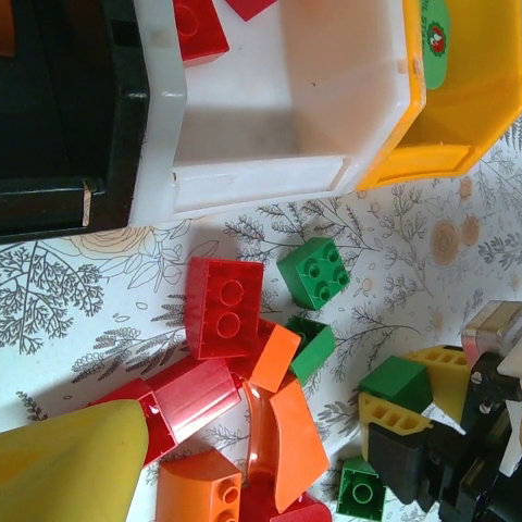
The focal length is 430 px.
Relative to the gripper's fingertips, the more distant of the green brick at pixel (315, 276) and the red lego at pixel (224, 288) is the green brick.
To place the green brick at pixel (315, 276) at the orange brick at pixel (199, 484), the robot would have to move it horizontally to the left in the image.
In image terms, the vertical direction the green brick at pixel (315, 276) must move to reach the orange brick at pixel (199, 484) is down.
